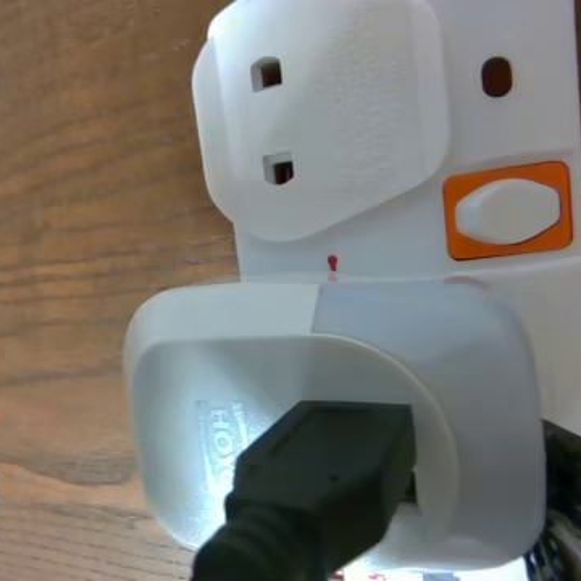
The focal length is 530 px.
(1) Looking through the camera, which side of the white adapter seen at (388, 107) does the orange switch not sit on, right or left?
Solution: left
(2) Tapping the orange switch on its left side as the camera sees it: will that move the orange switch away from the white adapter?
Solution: yes
